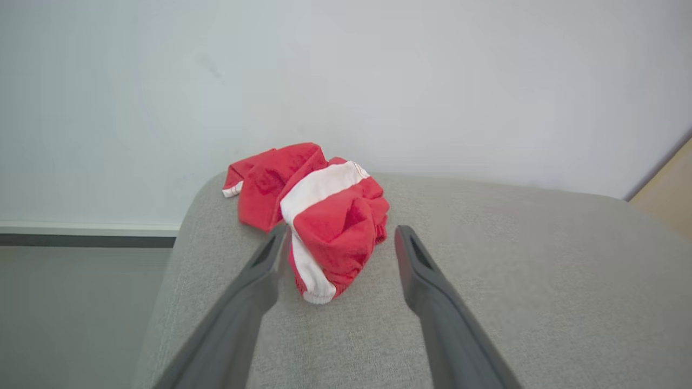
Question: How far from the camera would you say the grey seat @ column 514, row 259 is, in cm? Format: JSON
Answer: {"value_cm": 29.4}

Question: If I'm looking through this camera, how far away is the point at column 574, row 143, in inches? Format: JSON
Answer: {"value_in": 26.0}

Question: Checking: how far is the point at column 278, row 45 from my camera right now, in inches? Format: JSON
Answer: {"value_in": 16.2}

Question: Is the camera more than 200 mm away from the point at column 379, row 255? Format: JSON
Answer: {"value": true}

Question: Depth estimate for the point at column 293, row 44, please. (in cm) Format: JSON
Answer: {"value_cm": 41.5}

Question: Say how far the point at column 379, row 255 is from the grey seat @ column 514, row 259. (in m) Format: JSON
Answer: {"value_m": 0.160}

